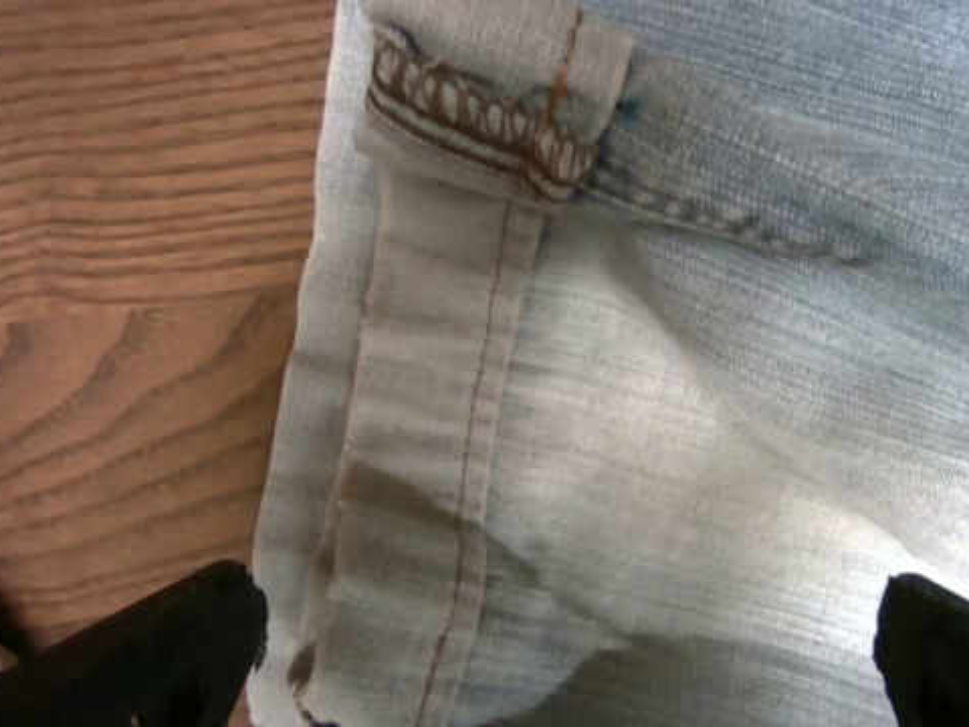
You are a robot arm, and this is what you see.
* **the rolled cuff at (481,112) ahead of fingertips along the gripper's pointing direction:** 0.076 m
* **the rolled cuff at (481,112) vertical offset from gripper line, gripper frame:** up 0.059 m
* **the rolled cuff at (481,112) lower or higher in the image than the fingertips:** higher
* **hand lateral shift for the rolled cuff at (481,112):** left 0.018 m
